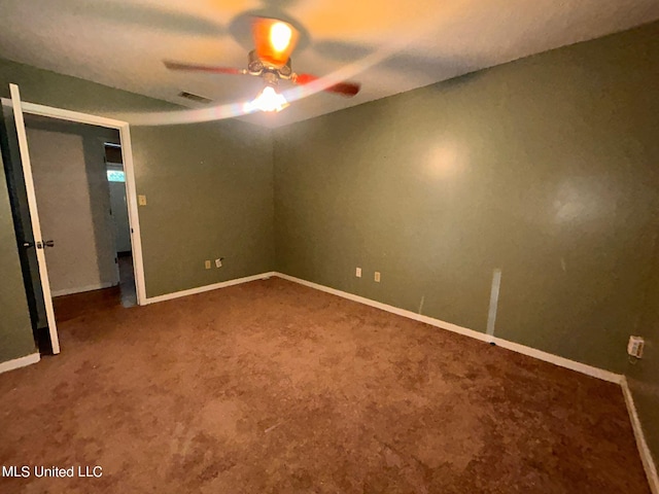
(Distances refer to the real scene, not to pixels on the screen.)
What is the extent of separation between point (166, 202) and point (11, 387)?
221 centimetres

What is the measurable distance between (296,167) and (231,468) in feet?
11.8

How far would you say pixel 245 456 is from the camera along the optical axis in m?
1.41

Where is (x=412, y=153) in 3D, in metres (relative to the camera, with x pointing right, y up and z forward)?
(0.86, 0.96, 2.93)

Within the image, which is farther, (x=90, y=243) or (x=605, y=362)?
(x=90, y=243)

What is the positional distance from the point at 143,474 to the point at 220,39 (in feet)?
8.73

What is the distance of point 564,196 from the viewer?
6.99 ft

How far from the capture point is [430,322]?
2.97 meters

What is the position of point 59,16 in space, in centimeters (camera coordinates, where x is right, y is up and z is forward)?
(-173, 147, 181)

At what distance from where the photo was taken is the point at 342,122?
3521mm

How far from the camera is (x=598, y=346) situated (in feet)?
6.83

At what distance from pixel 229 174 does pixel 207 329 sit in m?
2.25

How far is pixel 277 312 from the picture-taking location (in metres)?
3.24

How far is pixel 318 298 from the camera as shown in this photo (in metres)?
3.69

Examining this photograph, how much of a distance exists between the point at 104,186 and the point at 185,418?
3951 mm

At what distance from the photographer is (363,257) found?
3516mm

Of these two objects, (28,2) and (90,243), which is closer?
(28,2)

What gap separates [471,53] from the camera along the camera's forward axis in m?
2.16

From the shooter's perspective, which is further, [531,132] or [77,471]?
[531,132]

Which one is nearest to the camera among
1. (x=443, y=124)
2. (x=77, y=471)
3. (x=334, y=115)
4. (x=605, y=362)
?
(x=77, y=471)

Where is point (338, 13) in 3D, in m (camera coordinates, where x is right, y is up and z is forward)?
(0.05, 1.43, 1.73)

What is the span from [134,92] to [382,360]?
377 cm

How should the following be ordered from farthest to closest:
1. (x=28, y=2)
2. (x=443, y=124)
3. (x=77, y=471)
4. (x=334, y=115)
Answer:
(x=334, y=115), (x=443, y=124), (x=28, y=2), (x=77, y=471)
